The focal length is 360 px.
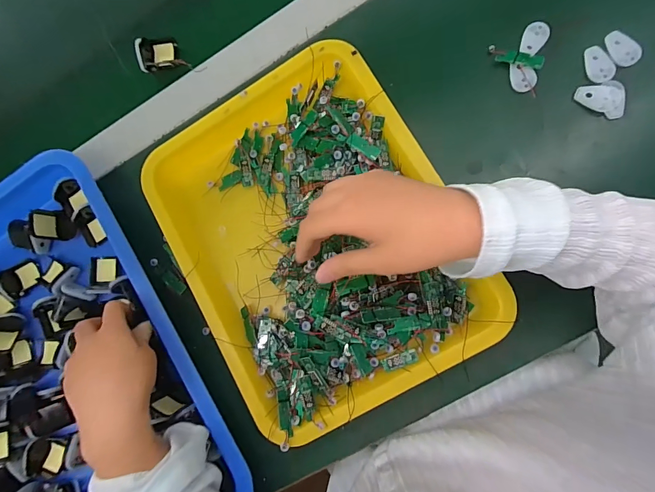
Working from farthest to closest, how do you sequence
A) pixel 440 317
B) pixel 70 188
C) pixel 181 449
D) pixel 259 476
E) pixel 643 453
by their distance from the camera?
pixel 70 188, pixel 259 476, pixel 440 317, pixel 181 449, pixel 643 453

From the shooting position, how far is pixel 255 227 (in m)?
0.38

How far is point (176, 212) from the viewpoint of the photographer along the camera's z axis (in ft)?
1.25

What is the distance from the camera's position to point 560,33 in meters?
0.35

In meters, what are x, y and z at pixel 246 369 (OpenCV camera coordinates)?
(-0.079, 0.121, 0.352)

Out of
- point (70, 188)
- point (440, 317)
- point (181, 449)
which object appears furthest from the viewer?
point (70, 188)

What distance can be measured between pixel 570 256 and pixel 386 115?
202 millimetres

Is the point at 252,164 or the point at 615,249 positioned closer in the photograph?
the point at 615,249

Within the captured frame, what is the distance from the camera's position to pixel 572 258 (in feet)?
0.72

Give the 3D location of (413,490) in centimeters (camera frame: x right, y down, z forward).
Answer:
(6.6, 18.8, 27.5)

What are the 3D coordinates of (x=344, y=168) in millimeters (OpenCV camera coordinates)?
(17, -75, 349)

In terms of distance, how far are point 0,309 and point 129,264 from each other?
0.20 m

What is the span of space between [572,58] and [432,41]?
0.471ft

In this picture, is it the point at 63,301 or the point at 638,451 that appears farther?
the point at 63,301

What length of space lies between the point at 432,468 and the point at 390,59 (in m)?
0.42

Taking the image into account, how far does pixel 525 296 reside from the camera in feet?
1.02

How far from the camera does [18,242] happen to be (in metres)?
0.42

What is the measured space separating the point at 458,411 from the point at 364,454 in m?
0.11

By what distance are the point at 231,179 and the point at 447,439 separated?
0.32 metres

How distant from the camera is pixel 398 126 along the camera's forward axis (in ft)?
1.11

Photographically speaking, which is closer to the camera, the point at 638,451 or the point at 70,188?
the point at 638,451

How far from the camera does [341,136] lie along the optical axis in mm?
350

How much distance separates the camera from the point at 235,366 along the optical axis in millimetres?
349
